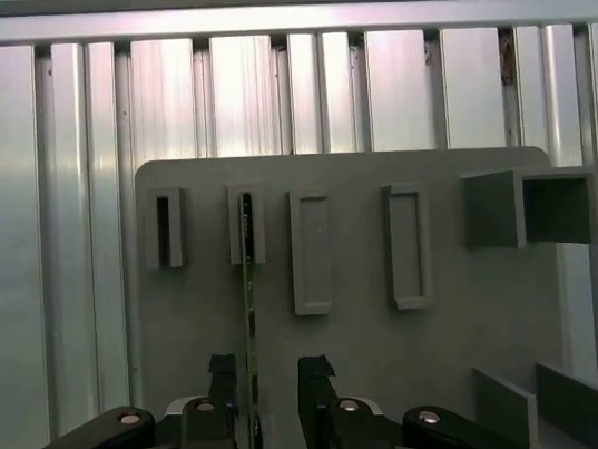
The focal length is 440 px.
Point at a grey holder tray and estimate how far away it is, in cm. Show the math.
Position in the image: (371, 281)
Opposite edges: (136, 316), (558, 300)
Apparent size = √((558 − 136)² + (316 − 300)²) = 422 px
Actual size ≈ 20.8 cm
Depth = focal length × actual size ÷ apparent size = 440 × 20.8 ÷ 422 = 21.7 cm
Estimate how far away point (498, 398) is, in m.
0.194
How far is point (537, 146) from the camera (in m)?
0.226
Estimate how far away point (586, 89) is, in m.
0.232
